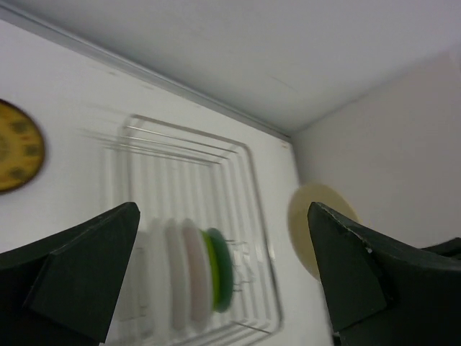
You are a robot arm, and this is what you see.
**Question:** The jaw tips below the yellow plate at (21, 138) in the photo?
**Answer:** yes

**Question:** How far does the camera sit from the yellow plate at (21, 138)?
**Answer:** 0.414 m

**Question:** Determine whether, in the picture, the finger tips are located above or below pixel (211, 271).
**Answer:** above

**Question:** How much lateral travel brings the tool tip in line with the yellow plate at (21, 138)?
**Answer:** left 0.307 m

